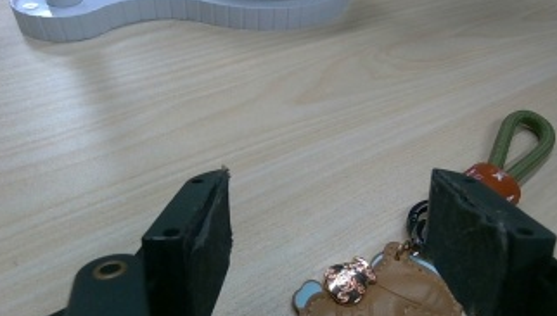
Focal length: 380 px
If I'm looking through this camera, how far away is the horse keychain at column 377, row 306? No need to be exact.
~12 cm

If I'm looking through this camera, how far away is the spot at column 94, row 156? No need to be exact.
~17 cm

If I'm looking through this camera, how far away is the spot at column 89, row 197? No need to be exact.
~15 cm

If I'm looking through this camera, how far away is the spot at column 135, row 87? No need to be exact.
~21 cm

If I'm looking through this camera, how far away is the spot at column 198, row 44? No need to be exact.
~24 cm

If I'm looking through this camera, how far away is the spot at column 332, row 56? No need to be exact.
~25 cm

